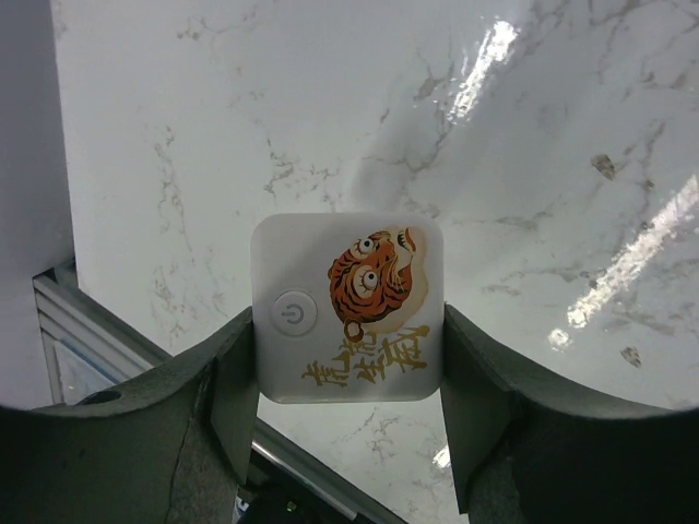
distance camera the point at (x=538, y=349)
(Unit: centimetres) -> 20.2 centimetres
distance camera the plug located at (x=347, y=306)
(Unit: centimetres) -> 12.7 centimetres
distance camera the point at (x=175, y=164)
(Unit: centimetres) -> 25.1 centimetres
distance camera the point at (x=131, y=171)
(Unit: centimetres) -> 27.2 centimetres
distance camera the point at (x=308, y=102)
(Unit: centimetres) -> 19.5 centimetres
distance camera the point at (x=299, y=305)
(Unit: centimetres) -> 12.7 centimetres
